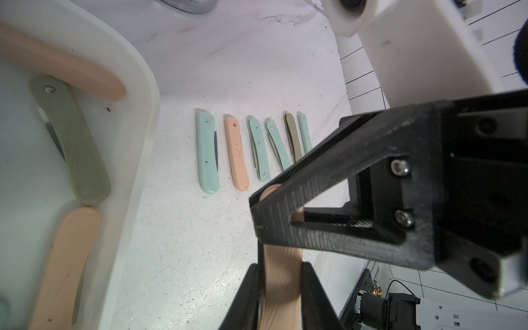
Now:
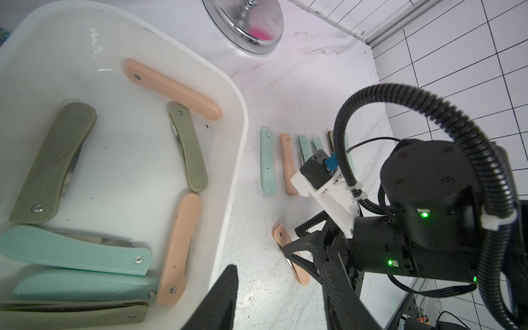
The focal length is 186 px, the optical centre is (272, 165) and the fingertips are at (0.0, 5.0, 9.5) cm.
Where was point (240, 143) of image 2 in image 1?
[147, 130]
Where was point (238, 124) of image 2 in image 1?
[145, 103]
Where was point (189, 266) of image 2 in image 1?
[82, 310]
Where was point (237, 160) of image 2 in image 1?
[142, 155]
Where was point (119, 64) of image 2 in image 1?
out of view
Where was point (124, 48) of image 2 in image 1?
out of view
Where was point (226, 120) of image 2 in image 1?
[133, 99]
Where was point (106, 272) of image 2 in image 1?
out of view
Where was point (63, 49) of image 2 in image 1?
out of view
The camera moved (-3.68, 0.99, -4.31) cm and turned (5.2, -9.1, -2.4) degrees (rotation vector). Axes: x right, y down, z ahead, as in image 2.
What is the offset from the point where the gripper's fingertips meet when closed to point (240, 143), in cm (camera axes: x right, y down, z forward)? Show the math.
Same point in image 1: (147, 130)
Lens distortion: small
With the camera's turn undone = (147, 130) rotated by (-5.2, 9.1, 2.4) degrees = (188, 145)
Disparity in x = 188 - 240 = -52 px
Pixels from centre = 188 - 272 = -84 px
Depth = (focal length * move right - pixels from centre * move ahead) / disparity = (186 * (-3.68) - (-84) * (-4.31)) / (-52) = (-684.48 - 362.04) / (-52) = -1046.52 / (-52) = 20.1 cm
Right of the camera: about -3.5 cm
Down from the camera: about -2.2 cm
From the fingertips = (right, down, depth) - fingertips = (-3.5, -2.2, 20.1) - (0.0, 5.0, 9.5) = (-3.5, -7.2, 10.6) cm
Between the fingers? no
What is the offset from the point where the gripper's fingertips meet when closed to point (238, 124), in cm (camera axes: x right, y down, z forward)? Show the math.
Same point in image 1: (145, 103)
Lens distortion: small
With the camera's turn undone = (145, 103) rotated by (-5.2, 9.1, 2.4) degrees = (189, 122)
Disparity in x = 189 - 238 = -49 px
Pixels from centre = 189 - 272 = -83 px
Depth = (focal length * move right - pixels from centre * move ahead) / disparity = (186 * (-3.68) - (-83) * (-4.31)) / (-49) = (-684.48 - 357.73) / (-49) = -1042.21 / (-49) = 21.3 cm
Right of the camera: about -3.9 cm
Down from the camera: about -4.4 cm
From the fingertips = (right, down, depth) - fingertips = (-3.9, -4.4, 21.3) - (0.0, 5.0, 9.5) = (-3.9, -9.4, 11.8) cm
Between the fingers? no
